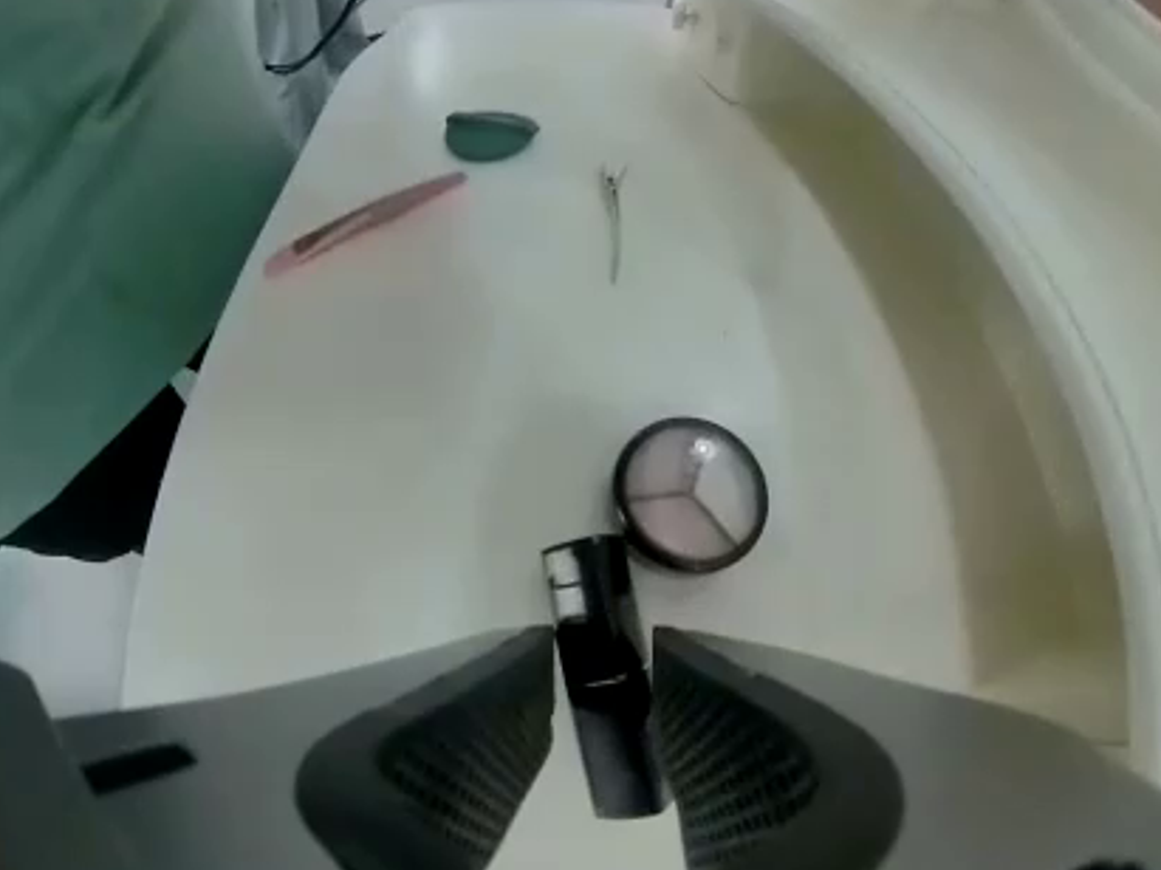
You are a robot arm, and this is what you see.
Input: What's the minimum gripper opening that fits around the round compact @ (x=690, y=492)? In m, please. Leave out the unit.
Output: 0.049
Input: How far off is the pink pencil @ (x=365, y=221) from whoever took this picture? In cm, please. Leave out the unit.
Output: 18.6
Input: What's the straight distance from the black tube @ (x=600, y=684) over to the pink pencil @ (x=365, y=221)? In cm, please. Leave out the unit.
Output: 22.4
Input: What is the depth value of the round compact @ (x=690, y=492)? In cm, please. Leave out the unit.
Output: 13.1
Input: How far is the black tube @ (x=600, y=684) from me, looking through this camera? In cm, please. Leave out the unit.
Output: 10.3
